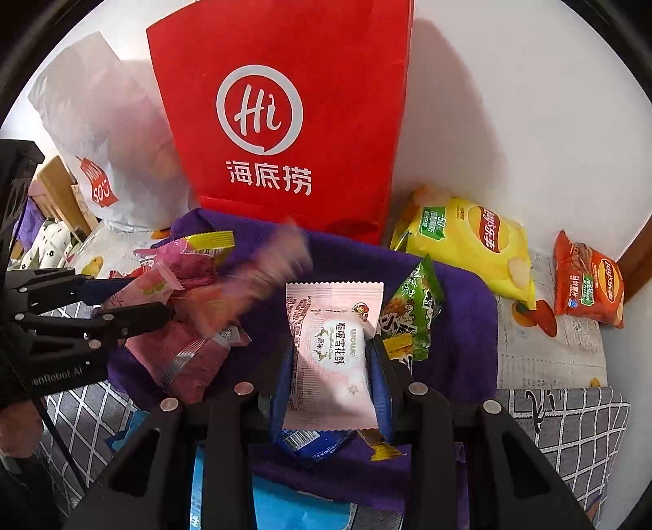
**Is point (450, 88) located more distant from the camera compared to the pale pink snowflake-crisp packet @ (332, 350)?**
yes

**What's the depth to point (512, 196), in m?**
0.249 m

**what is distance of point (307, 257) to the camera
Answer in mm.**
252 mm

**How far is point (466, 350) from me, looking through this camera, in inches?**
7.2 in

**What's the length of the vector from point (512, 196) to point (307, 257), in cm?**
27.0 cm

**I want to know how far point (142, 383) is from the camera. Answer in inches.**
5.8 in

